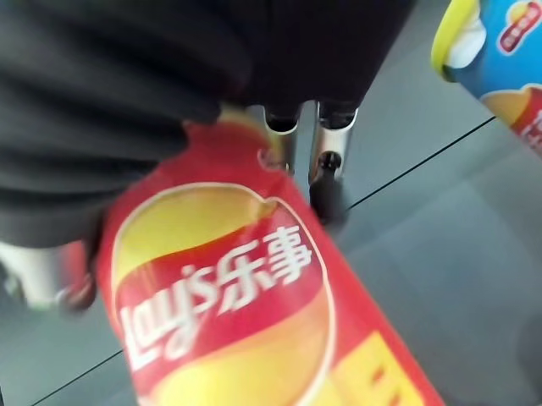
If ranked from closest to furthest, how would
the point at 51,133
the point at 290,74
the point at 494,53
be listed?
the point at 51,133
the point at 290,74
the point at 494,53

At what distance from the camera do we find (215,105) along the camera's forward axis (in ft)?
0.191

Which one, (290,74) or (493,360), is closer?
(290,74)

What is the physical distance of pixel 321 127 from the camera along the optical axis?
0.116 meters

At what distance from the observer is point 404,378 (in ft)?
0.202

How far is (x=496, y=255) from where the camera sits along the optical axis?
232 millimetres

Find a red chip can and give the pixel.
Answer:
(246, 312)

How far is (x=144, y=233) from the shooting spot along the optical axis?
0.067m

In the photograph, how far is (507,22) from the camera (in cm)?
10.2

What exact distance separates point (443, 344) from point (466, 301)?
0.042 meters

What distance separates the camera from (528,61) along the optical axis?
0.334 ft

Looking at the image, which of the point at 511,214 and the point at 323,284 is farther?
the point at 511,214

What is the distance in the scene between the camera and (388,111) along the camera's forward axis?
0.288m

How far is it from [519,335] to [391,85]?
26.1 cm

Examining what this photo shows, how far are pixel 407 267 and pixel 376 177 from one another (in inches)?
3.71

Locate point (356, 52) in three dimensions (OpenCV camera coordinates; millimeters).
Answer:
(25, -41, 67)

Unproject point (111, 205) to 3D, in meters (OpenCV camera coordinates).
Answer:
(-0.039, -0.003, 0.070)
